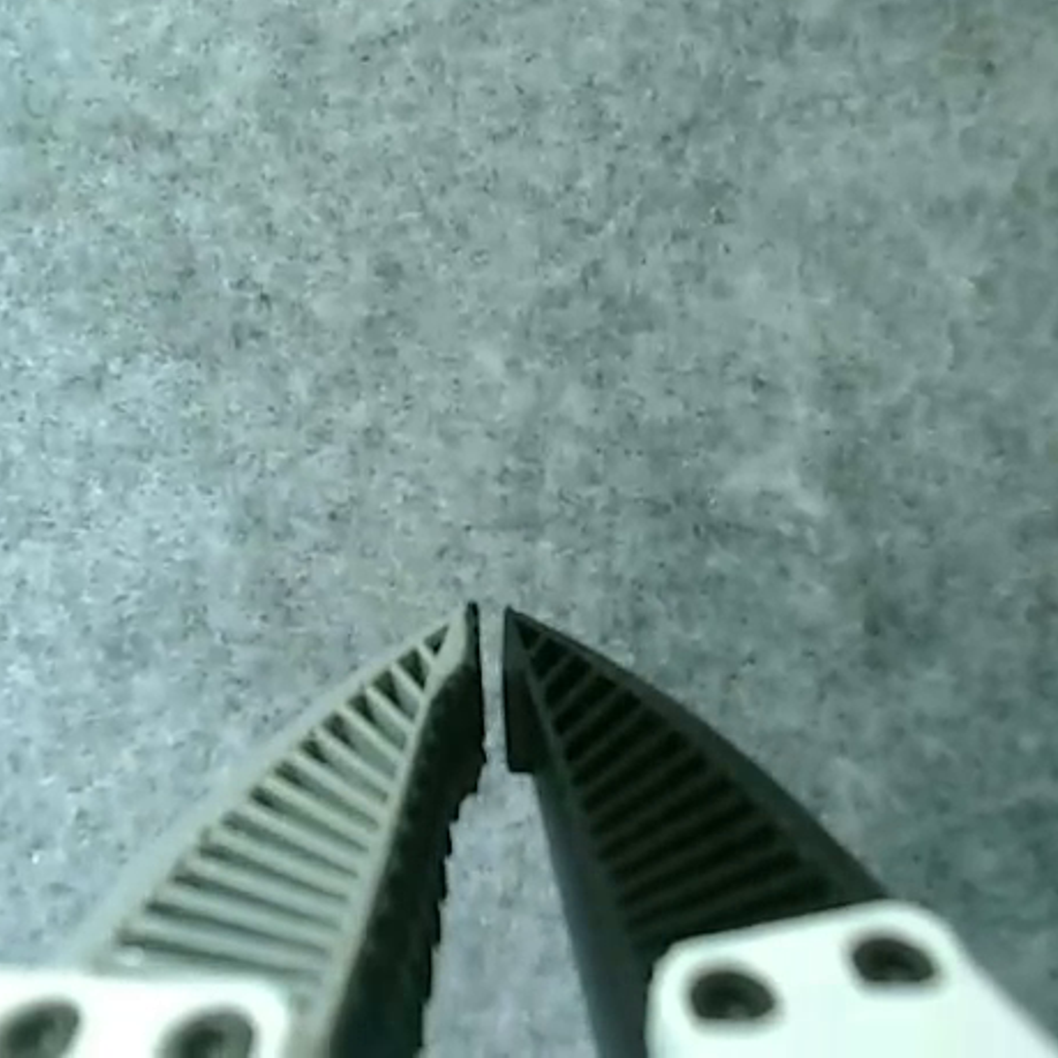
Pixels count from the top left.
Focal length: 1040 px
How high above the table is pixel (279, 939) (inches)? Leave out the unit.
3.1
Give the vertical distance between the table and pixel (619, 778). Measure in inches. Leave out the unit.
2.3
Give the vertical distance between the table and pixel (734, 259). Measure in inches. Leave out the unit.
0.0
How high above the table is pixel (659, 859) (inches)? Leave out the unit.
2.6
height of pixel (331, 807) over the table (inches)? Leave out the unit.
2.6
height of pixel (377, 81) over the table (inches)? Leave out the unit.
0.0
